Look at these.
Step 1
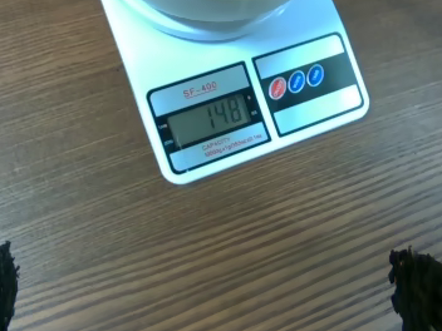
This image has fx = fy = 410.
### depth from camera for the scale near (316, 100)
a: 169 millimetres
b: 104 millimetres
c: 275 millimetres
c

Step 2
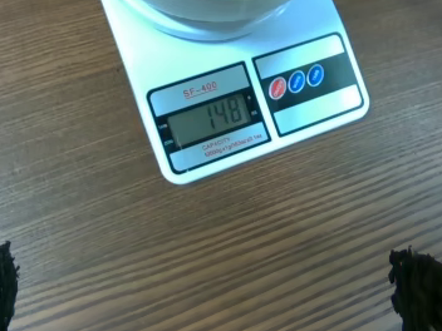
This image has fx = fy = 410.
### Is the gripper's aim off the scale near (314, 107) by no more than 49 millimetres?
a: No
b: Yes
a

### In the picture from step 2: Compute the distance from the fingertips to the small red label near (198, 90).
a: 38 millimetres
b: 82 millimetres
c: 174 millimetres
c

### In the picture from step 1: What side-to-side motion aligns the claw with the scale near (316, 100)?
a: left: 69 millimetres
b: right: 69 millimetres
b

